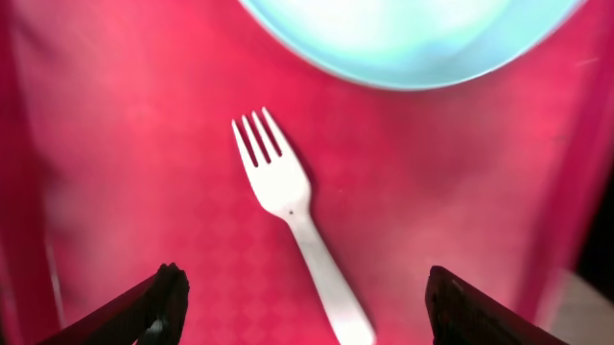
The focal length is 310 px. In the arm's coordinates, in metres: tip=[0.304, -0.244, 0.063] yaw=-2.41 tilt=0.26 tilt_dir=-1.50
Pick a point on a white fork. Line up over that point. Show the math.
White fork: pixel (283, 187)
Spot straight below the gripper: (284, 206)
Error right in the image ≈ -0.001 m
Error up in the image ≈ 0.010 m
Image right, in the arm's axes = (cos(yaw), sin(yaw)) = (cos(-2.41), sin(-2.41)) = (-0.744, -0.668)
Image up, in the arm's axes = (-sin(yaw), cos(yaw)) = (0.668, -0.744)
Move = error right × image right + error up × image up = -0.001 × (-0.744, -0.668) + 0.010 × (0.668, -0.744) = (0.007, -0.007) m
Goal = tip + move = (0.304, -0.244) + (0.007, -0.007) = (0.311, -0.251) m
Distance to move = √(0.007² + (-0.007)²) = 0.010 m
Lined up to begin with (within 0.02 m)? 0.010 < 0.02, so yes
